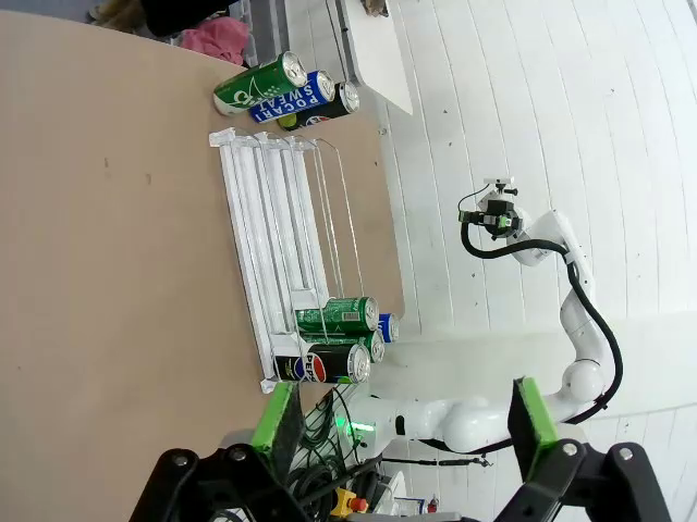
Of the spot at pixel (239,386) and the spot at pixel (638,78), the one farther from the camera is the spot at pixel (638,78).
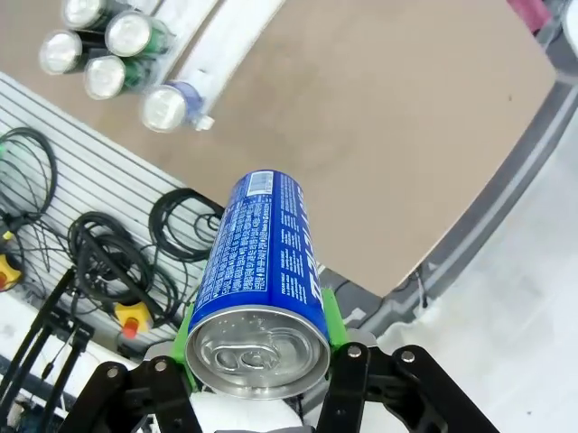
Of the spot at pixel (137,40) and the spot at pixel (443,271), the one farther from the camera is the spot at pixel (443,271).
